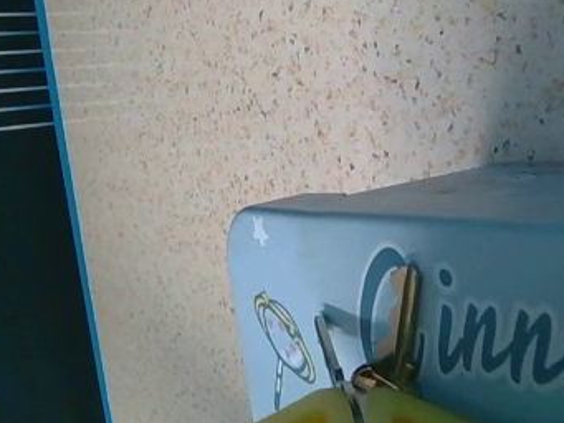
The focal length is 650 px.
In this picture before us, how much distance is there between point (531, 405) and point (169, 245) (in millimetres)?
354

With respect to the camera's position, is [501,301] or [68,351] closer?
[501,301]

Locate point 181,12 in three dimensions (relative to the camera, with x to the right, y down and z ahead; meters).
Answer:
(-0.051, -0.102, 0.332)

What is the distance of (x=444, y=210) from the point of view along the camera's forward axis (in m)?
0.083

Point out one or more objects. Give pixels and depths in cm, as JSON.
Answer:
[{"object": "thin brassy key", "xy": [401, 316], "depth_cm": 8.8}]

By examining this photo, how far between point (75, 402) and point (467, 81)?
66.0cm

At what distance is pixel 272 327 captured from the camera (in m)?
0.124

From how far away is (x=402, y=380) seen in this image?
9.0cm

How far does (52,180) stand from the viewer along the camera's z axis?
2.274 ft

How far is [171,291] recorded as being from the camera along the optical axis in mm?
424

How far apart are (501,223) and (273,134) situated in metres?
0.206

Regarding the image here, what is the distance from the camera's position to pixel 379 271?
0.091 meters

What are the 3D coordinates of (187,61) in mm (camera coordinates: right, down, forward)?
(-48, -77, 337)

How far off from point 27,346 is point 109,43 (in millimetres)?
381

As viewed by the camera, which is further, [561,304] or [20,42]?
[20,42]

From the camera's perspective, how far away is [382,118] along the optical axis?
0.207m

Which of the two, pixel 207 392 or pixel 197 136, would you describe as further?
pixel 207 392

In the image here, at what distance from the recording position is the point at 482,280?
0.074 meters
